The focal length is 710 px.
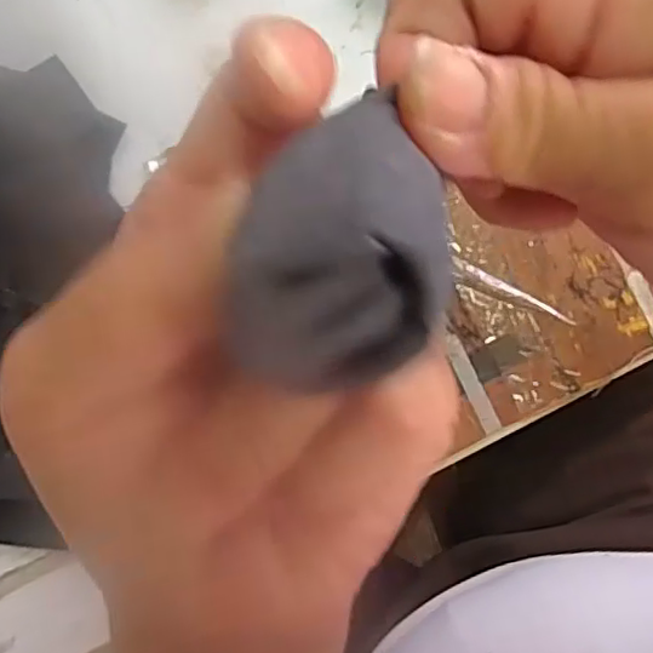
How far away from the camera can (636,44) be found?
114 mm

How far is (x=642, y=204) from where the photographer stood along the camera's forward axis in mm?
115

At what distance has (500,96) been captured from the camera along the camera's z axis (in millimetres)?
117

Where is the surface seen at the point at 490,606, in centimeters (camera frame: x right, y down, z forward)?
(8.3, 13.8, 36.2)

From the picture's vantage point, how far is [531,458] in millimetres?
450

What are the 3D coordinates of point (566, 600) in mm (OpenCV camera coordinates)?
(118, 132, 350)

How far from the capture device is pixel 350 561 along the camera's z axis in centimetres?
13.4

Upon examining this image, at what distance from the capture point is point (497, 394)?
0.368 m

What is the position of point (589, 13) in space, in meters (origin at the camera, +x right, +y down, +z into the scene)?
(0.046, -0.055, 0.116)

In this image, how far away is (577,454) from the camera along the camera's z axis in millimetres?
439

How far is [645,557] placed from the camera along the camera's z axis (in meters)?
0.370

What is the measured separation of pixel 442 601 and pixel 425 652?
2.8 centimetres

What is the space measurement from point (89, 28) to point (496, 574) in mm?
384

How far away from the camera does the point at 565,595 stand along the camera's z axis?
35.2 cm
